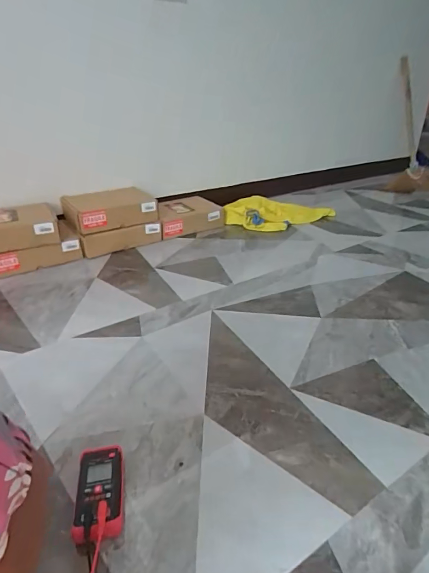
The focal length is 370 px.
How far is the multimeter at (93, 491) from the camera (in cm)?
49.7
